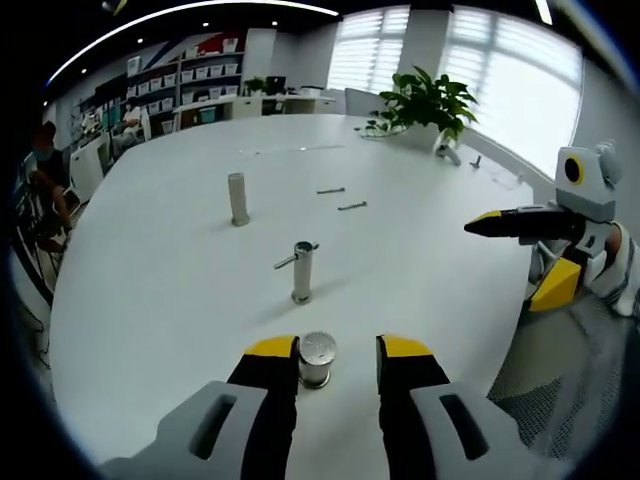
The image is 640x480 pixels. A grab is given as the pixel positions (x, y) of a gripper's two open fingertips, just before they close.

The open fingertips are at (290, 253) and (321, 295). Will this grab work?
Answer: Yes

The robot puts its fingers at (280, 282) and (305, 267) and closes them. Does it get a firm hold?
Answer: No

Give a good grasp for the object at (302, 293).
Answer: [[263, 267], [333, 287]]

